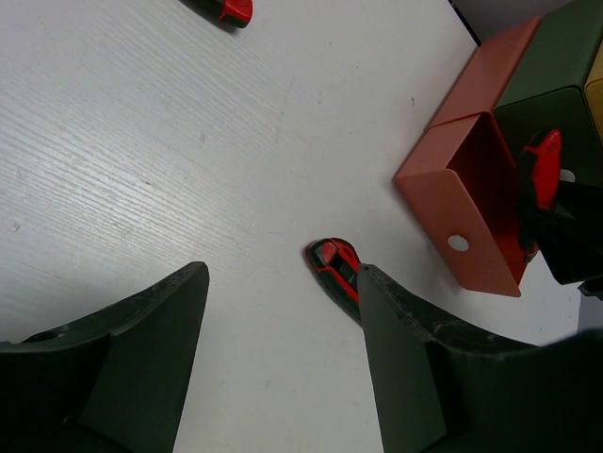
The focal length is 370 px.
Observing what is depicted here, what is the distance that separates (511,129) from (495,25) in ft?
0.815

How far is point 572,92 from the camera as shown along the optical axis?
12.21 inches

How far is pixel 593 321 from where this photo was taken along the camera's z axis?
0.733 meters

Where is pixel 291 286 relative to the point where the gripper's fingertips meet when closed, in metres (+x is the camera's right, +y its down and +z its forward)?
(0.003, 0.029, 0.152)

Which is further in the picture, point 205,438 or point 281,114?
point 281,114

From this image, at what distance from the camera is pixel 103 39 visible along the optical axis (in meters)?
0.225

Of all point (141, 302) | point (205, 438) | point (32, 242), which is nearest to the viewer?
point (141, 302)

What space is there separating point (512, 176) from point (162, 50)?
0.385 metres

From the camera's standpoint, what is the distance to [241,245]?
0.907 ft

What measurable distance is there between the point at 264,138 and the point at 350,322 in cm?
18.0

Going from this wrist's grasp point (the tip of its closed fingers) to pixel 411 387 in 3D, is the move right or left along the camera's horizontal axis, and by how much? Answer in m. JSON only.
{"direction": "right", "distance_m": 0.031}

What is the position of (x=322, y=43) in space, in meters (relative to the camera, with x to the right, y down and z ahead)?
(0.026, -0.168, 0.333)

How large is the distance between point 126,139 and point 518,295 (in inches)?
16.07

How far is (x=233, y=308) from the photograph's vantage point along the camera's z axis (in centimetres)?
27.0

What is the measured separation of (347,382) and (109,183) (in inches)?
10.07

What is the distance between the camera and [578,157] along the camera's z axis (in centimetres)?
34.3

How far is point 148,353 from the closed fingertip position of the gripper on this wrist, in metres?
0.066

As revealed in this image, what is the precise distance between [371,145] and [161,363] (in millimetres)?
313

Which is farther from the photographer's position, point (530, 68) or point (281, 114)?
point (530, 68)

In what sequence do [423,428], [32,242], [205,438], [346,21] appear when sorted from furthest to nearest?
[346,21]
[205,438]
[32,242]
[423,428]

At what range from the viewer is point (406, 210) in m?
0.395

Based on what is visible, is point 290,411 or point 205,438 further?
point 290,411

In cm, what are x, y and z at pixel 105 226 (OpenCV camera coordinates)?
(-11.4, -0.2, 22.2)

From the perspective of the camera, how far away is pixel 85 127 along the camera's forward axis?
0.715ft

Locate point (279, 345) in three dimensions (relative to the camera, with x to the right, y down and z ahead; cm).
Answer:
(-1.2, 9.1, 29.2)

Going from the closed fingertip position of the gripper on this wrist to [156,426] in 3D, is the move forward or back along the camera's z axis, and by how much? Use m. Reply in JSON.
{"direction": "back", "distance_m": 0.051}

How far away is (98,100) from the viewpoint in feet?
0.730
